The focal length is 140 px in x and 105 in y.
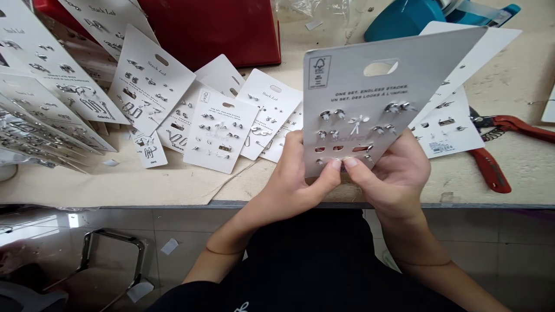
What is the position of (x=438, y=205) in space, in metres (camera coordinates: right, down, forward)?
(0.224, 0.094, 0.194)

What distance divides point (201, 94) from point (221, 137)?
0.222 ft

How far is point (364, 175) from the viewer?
0.111 metres

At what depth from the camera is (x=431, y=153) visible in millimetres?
170

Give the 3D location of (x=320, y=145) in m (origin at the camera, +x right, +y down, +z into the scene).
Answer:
(0.032, -0.011, 0.110)

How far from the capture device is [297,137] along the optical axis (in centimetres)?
10.4

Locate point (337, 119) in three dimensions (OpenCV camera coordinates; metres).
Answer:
(0.036, -0.031, 0.088)

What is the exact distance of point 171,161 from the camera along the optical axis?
220 mm

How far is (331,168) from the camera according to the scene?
0.123 metres

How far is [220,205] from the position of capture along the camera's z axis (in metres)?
0.221

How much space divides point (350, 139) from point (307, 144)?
0.033m

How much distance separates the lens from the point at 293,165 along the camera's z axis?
0.111 m

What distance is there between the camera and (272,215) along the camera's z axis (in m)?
0.134

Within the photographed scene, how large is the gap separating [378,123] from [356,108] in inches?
0.95

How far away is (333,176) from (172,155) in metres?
0.242

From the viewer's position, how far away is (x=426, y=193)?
194mm

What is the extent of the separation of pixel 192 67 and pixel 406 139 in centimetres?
25.2
